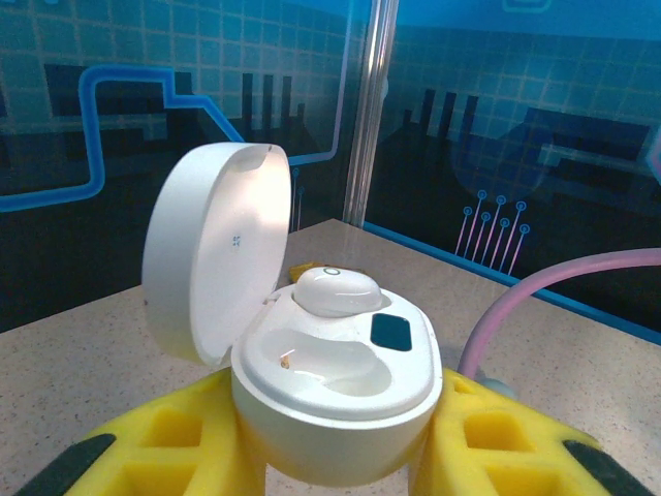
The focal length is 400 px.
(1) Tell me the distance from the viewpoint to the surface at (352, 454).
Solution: about 6.1 centimeters
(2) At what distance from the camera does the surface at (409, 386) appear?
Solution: about 6.5 centimeters
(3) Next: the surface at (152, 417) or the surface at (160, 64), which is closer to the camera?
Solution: the surface at (152, 417)
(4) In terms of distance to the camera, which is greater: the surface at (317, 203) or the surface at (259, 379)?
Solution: the surface at (317, 203)
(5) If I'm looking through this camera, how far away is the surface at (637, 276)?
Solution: about 63.9 centimeters
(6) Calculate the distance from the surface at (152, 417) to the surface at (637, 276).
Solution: about 77.7 centimeters
